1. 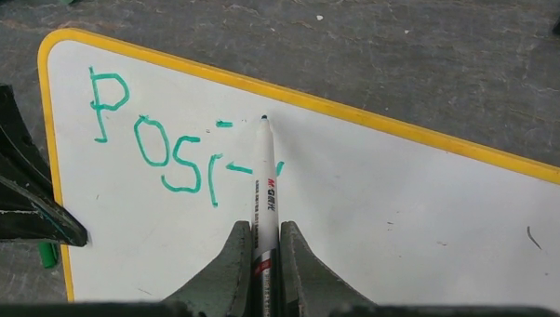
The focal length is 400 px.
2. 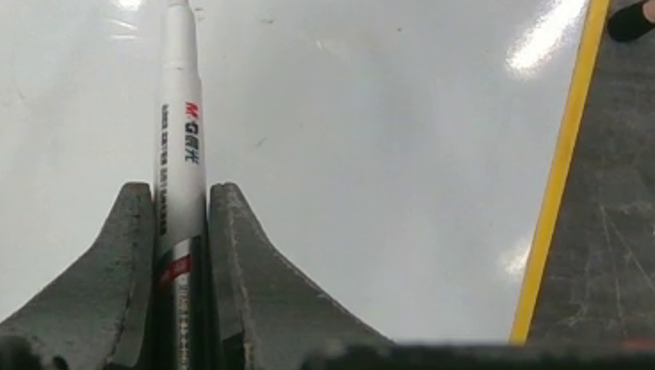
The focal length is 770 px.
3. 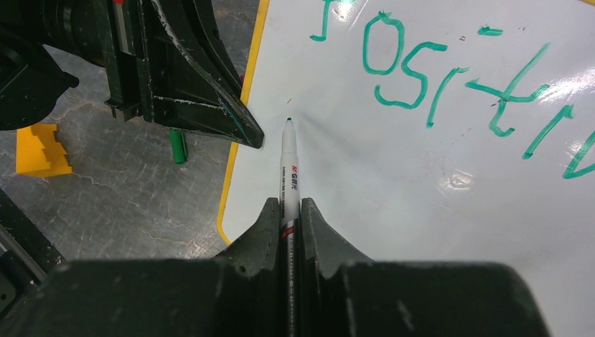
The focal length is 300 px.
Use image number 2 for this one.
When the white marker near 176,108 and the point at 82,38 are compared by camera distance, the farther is the point at 82,38.
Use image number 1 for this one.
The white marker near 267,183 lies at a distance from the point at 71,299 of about 0.248 metres.
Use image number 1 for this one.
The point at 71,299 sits 0.311 metres from the camera.
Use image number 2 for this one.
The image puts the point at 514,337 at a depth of 0.322 metres.
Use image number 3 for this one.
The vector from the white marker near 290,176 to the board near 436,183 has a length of 0.091 metres.
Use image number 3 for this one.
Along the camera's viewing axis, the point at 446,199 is 0.181 metres out.
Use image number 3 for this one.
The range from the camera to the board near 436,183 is 0.178 metres.
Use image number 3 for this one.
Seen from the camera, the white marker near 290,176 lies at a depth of 0.148 metres.
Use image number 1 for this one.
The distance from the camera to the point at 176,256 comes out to 0.254 metres.
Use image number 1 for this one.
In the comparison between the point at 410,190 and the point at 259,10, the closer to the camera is the point at 410,190.
